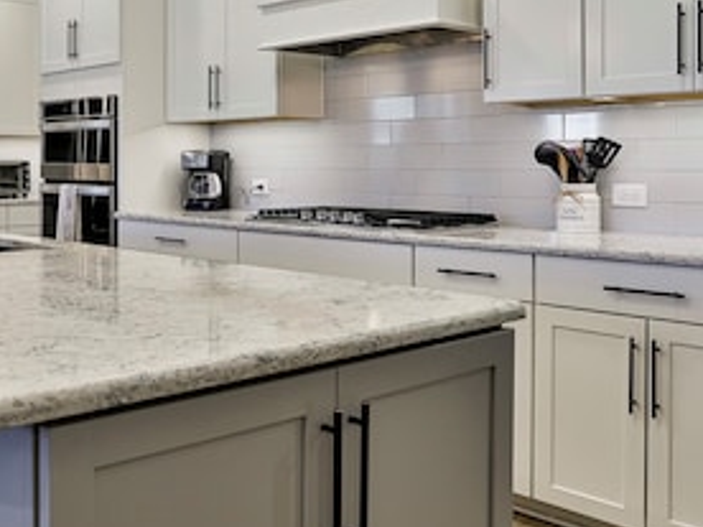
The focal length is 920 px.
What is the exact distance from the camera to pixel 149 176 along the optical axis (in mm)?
4595

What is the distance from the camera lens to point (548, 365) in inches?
117

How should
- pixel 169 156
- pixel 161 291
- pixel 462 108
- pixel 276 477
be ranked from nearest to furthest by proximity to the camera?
pixel 276 477 < pixel 161 291 < pixel 462 108 < pixel 169 156

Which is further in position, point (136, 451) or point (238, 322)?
point (238, 322)

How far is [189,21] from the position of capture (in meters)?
4.45

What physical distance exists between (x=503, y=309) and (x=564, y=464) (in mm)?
1498

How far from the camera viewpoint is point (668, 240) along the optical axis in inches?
123

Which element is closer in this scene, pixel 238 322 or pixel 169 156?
pixel 238 322

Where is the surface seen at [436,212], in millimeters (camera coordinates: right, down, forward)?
(328, -213, 3859)

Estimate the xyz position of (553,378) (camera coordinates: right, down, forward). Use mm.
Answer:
(583, 332, 2979)

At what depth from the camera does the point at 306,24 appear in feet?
12.3

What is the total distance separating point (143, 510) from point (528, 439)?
2.11 m

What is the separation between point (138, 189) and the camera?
179 inches

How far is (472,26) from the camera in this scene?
138 inches

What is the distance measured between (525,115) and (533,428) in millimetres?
1215

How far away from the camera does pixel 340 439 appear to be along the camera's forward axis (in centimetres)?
136

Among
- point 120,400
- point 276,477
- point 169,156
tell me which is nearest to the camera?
point 120,400

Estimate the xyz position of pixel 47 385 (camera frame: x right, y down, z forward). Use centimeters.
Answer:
(-33, 14, 99)

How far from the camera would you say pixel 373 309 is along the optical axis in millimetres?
1556

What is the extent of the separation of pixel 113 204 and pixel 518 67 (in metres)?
2.12

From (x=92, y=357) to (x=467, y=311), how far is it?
667mm

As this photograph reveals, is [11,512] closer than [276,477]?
Yes

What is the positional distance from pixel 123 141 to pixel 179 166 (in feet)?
1.32
